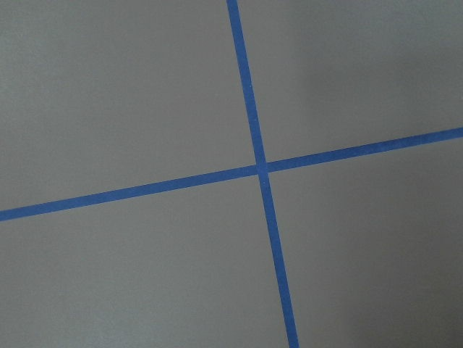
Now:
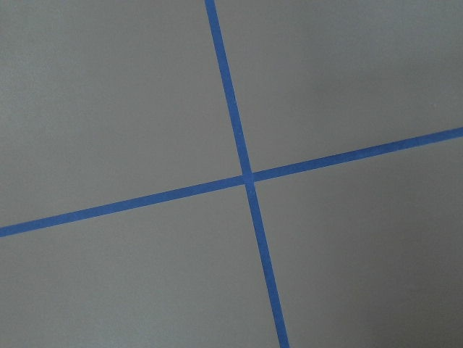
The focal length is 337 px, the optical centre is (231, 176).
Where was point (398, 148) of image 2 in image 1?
[422, 142]
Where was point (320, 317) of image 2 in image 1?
[331, 316]
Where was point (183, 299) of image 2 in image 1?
[189, 294]
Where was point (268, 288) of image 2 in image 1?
[279, 285]
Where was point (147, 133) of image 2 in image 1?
[156, 116]
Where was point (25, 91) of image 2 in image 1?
[23, 65]
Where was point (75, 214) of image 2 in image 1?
[75, 201]
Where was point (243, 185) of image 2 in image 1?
[256, 176]
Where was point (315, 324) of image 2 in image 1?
[326, 323]
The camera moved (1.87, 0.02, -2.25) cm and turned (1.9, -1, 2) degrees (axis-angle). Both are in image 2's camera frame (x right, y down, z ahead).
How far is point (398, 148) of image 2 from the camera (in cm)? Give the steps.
Same point in image 1: (422, 142)
Lens distortion: small
Without the rotation = (422, 142) rotated by (-1.9, 1, -2) degrees = (428, 146)
Parallax in x = 428 − 398 = 30 px
Pixels from centre = 428 − 231 = 197 px
Depth = (focal length × move right − pixels from centre × move ahead) ÷ parallax = (337 × 1.87 − 197 × (-2.25)) ÷ 30 = (630.19 − (-443.25)) ÷ 30 = 1073.44 ÷ 30 = 35.8 cm
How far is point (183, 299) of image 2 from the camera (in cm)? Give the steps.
Same point in image 1: (189, 294)
Lens distortion: small
Without the rotation = (189, 294) rotated by (-1.9, 1, -2) degrees = (199, 308)
Parallax in x = 199 − 183 = 16 px
Pixels from centre = 199 − 231 = -32 px
Depth = (focal length × move right − pixels from centre × move ahead) ÷ parallax = (337 × 1.87 − (-32) × (-2.25)) ÷ 16 = (630.19 − 72) ÷ 16 = 558.19 ÷ 16 = 34.9 cm
